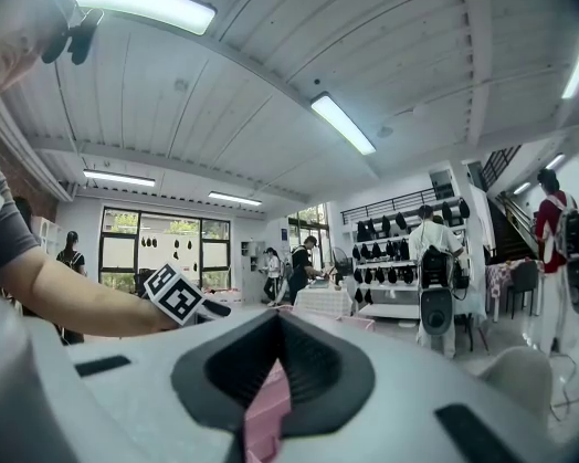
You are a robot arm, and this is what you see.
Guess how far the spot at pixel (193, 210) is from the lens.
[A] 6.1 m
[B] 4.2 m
B
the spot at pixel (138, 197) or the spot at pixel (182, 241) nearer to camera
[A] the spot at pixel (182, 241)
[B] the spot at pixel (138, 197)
B
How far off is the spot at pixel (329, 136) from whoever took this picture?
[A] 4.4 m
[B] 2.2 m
B
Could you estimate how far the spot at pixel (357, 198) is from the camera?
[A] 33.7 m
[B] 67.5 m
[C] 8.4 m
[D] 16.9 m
C
